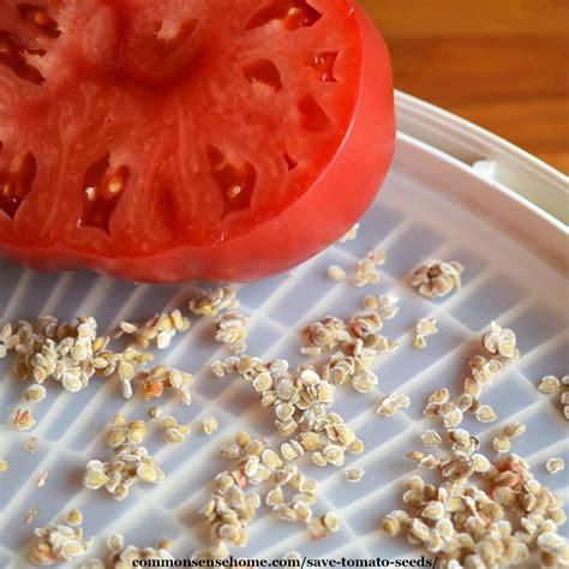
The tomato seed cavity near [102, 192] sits 12.2 inches from the camera.
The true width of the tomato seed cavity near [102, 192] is 0.3 inches.
